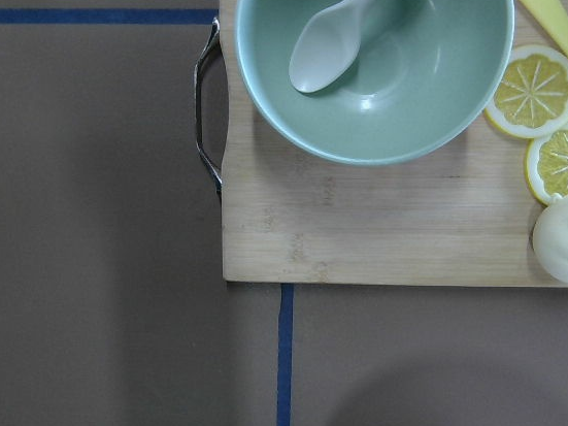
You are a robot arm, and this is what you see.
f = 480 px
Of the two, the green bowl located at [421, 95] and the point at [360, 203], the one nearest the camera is the green bowl located at [421, 95].
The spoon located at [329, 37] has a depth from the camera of two hundred sixty-seven millimetres.
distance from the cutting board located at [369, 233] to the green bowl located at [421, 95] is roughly ninety-six millimetres
